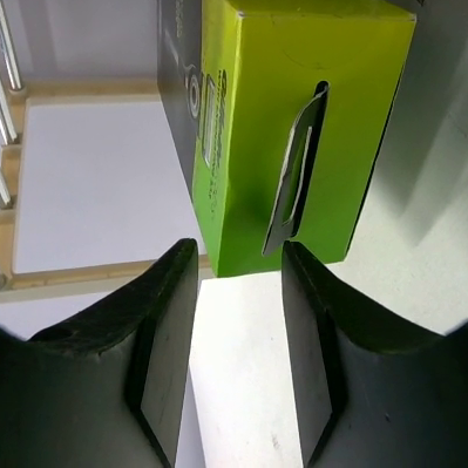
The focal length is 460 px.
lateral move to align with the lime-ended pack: Right: 1.4 centimeters
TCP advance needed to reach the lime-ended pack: 2.3 centimeters
